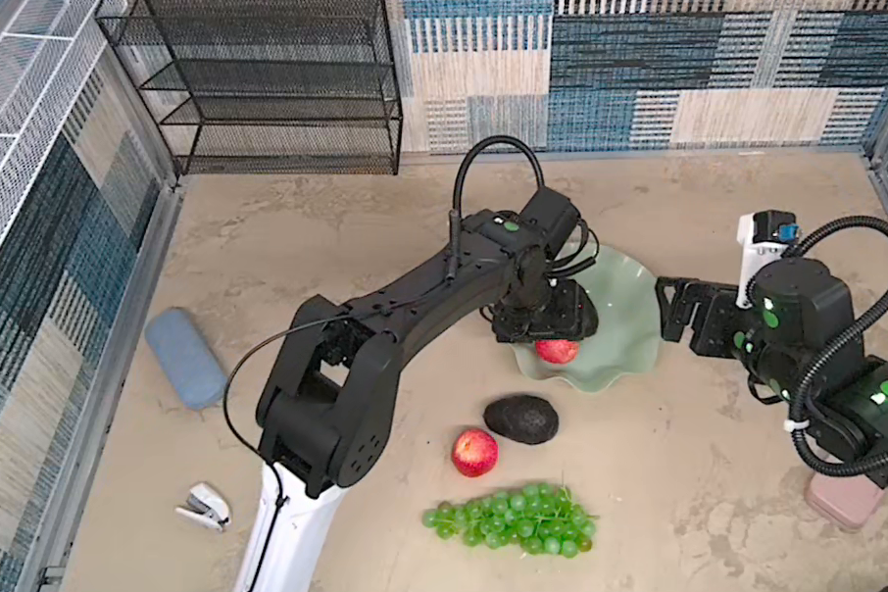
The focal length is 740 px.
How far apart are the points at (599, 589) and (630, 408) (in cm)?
22.3
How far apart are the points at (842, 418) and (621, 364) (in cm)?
42.8
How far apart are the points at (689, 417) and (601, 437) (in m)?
0.121
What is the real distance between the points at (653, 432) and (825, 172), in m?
0.568
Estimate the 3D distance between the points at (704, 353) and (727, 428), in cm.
28.8
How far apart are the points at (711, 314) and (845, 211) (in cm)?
58.5
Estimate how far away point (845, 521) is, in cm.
83.6
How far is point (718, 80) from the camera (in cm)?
117.9
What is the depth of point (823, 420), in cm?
55.9
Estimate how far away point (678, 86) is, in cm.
118.2
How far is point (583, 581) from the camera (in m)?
0.821
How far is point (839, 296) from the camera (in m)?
0.566
